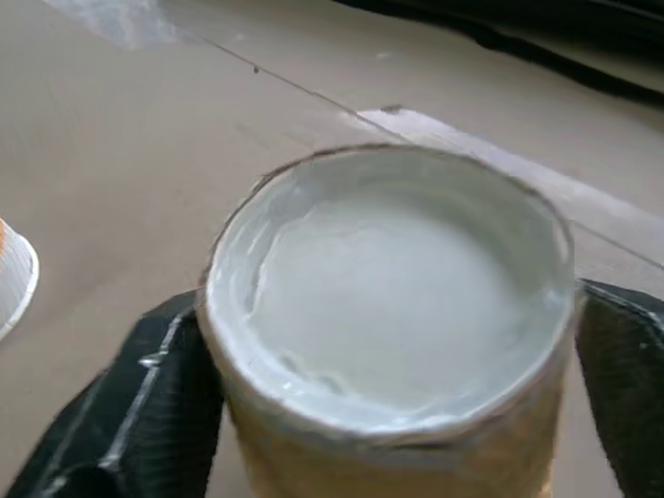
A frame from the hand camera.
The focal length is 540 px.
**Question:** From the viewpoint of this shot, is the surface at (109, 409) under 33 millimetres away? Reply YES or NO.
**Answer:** NO

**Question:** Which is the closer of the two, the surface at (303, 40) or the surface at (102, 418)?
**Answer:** surface at (102, 418)

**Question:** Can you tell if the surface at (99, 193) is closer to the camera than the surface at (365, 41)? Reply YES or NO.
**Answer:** YES

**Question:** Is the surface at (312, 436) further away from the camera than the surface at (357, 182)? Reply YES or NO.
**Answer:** NO

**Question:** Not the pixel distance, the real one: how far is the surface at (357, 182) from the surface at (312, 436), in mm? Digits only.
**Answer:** 41

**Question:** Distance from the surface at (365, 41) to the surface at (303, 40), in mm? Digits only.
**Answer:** 34

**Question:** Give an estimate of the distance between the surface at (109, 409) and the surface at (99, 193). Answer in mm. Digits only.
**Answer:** 175

